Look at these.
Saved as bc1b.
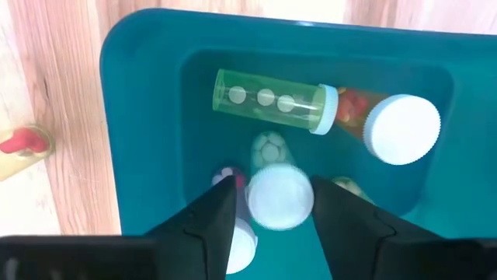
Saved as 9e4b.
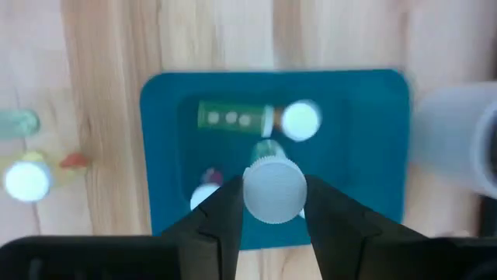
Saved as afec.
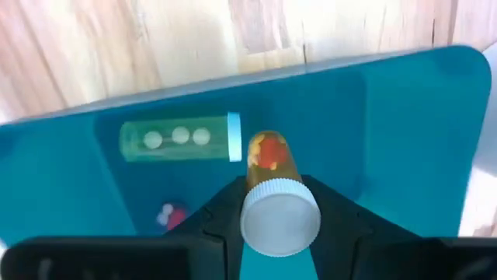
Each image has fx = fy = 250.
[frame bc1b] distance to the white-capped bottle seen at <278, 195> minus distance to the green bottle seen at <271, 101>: -1.6 inches.
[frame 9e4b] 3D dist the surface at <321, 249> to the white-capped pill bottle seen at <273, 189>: 1.1 inches.
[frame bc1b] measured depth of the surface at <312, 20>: 5.5 inches.
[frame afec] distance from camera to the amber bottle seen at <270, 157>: 3.8 inches.
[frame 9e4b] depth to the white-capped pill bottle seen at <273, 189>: 3.9 inches.
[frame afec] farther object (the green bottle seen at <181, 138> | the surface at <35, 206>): The green bottle seen at <181, 138>.
